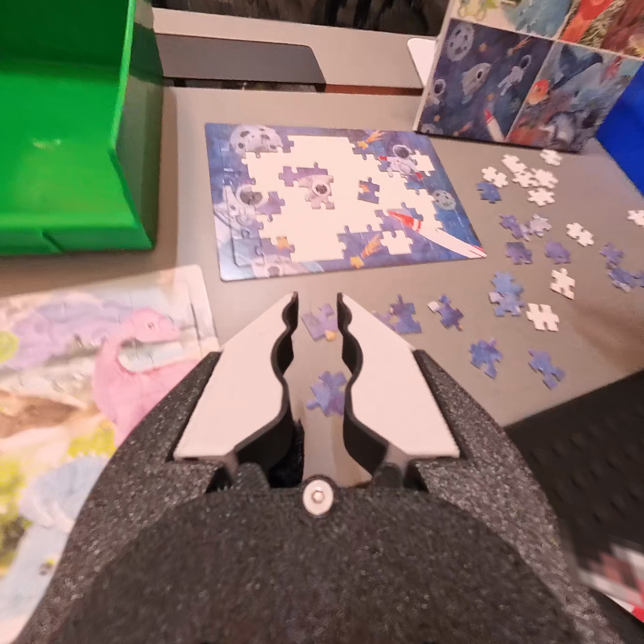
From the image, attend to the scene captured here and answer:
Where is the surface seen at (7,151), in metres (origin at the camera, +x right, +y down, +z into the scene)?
(-0.301, -0.164, 0.259)

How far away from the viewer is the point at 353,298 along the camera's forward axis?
0.269 m

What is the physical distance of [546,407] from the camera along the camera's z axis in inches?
10.28

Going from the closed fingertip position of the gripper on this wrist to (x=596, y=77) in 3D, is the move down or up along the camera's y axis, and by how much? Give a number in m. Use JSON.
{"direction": "up", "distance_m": 0.324}

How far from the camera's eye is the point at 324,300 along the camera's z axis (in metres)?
0.262

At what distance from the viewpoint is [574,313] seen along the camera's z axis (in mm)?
313

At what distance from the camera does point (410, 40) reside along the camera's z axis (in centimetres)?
48.2

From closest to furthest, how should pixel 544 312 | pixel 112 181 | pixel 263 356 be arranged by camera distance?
1. pixel 263 356
2. pixel 112 181
3. pixel 544 312

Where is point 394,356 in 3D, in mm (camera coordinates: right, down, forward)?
(25, 12, 92)

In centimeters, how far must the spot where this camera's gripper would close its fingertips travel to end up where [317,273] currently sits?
12.4

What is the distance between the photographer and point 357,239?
296 mm

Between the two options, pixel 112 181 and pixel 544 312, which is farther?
pixel 544 312

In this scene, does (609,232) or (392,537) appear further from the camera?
(609,232)

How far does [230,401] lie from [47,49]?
486 mm

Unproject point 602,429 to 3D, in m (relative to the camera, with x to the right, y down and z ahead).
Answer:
(0.248, 0.095, 0.239)

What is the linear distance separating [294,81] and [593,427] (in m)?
0.536

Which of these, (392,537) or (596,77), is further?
(596,77)

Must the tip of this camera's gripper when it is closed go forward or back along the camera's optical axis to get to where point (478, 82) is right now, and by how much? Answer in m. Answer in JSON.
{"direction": "forward", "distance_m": 0.202}

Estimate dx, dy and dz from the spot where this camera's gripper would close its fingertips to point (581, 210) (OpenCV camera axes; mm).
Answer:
(374, -146, 237)

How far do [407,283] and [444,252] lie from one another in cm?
6.8

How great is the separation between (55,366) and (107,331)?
0.128 ft

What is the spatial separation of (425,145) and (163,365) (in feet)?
1.393

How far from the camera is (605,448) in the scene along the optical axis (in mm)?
230

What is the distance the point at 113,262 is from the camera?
0.778 feet

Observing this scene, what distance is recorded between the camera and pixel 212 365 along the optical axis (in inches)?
3.46

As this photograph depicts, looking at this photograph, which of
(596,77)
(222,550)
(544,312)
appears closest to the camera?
(222,550)

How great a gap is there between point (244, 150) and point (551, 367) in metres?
0.411
